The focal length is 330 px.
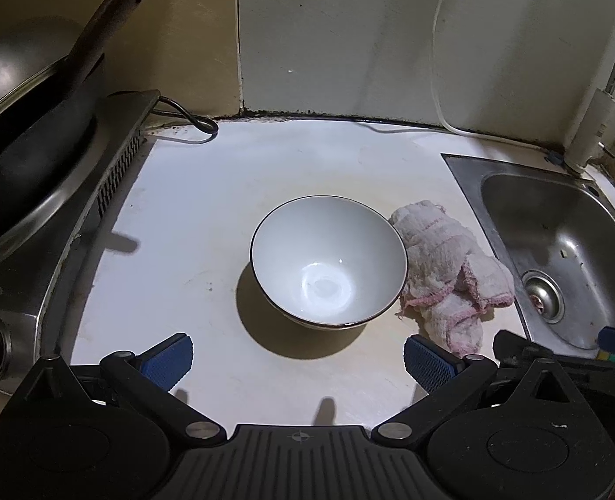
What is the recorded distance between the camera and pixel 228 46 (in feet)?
1.248

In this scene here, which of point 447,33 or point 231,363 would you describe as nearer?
point 231,363

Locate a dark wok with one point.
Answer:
[19,140]

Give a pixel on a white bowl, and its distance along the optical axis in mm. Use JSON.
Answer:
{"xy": [329, 262], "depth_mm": 295}

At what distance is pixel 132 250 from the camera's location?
306 mm

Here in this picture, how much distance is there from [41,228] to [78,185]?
54 millimetres

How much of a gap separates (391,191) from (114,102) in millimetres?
379

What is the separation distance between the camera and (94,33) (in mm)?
134

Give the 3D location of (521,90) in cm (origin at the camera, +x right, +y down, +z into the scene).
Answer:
(37.6, -28.0, 43.3)

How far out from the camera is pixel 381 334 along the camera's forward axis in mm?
269

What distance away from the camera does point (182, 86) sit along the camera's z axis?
41.7cm

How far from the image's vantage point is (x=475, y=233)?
1.173 ft

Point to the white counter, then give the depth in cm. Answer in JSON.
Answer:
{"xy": [199, 224], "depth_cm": 33.4}

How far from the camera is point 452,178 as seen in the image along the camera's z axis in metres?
0.420

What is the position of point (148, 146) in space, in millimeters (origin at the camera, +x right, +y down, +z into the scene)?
(-232, -153, 423)

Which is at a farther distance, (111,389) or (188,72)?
(188,72)

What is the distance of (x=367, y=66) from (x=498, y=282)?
1.149 ft

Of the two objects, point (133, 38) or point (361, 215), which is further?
point (133, 38)

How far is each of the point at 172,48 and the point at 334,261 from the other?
369mm

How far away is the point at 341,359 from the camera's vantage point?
0.254 metres
